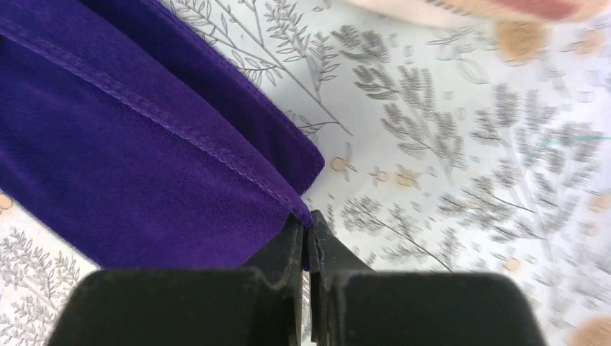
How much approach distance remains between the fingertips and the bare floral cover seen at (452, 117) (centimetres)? About 6.1 centimeters along the axis.
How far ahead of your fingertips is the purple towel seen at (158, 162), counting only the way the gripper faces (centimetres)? Around 3.4 centimeters to go.
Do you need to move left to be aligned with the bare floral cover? no
